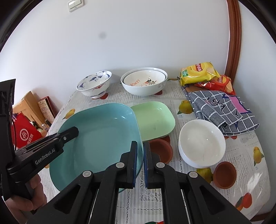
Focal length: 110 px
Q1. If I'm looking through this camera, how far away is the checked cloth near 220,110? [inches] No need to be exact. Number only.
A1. 11

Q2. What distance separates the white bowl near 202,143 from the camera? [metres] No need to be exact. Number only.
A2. 0.25

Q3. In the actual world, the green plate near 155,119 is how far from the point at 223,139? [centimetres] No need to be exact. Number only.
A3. 21

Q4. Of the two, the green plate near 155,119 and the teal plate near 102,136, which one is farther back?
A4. green plate

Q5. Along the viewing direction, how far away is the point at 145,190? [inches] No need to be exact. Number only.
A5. 8

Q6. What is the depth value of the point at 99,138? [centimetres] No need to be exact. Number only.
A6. 16

